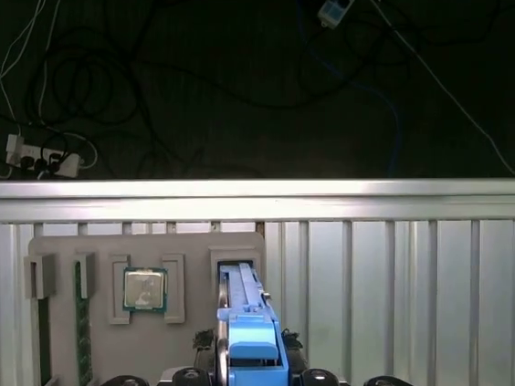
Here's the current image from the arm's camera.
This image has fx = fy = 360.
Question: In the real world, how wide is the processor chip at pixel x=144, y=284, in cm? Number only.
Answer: 3.5

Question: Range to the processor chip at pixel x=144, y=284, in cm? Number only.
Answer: 30.3

